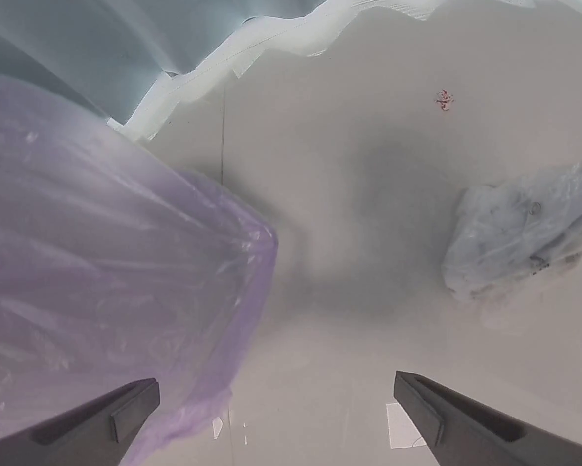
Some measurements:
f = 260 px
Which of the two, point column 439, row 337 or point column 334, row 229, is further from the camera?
point column 334, row 229
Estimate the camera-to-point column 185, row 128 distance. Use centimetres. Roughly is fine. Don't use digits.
forty centimetres
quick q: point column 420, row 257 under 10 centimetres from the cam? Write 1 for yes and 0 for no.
0
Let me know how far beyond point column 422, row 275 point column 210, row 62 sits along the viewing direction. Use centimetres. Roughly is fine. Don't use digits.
twenty-four centimetres
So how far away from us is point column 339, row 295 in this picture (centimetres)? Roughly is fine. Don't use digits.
twenty-one centimetres
